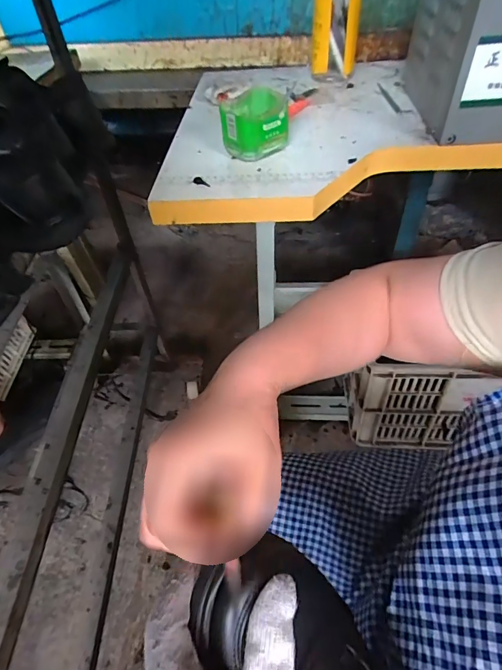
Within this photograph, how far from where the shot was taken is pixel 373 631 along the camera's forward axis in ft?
1.326

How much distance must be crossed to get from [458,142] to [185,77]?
0.867 meters

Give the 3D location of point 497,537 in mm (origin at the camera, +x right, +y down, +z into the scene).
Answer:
(145, 119, 232)

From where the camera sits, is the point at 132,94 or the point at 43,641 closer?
the point at 43,641

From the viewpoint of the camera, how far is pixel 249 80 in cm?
84.1

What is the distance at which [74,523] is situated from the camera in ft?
3.212

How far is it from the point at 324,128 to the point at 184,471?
0.607 metres

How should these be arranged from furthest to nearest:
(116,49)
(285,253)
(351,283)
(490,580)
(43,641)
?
(285,253) > (116,49) > (43,641) > (351,283) > (490,580)

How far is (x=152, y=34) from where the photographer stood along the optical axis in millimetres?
1185

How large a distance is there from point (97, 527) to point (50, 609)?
175 millimetres

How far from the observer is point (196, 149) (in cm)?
62.8

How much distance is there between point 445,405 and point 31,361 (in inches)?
50.05

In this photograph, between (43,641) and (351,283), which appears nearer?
(351,283)

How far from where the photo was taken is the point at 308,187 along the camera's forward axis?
550 millimetres

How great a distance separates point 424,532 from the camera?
11.24 inches

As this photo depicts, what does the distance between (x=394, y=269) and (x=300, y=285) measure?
0.728m

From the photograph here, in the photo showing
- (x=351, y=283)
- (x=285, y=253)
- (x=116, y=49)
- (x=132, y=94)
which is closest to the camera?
(x=351, y=283)

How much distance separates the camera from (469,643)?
230 mm

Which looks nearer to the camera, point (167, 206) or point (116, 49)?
point (167, 206)

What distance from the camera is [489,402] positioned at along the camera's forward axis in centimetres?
27.5

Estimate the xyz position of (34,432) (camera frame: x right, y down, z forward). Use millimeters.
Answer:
(-602, 271, 1085)

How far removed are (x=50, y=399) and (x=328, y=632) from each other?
1116 mm

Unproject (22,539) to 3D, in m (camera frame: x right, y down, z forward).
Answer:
(-0.261, 0.233, 0.446)
